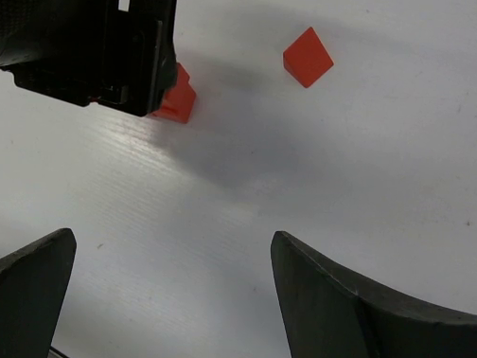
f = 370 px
Q1. Width across the red roof-shaped block at pixel (308, 61), please.
A1. About 3.1 centimeters.

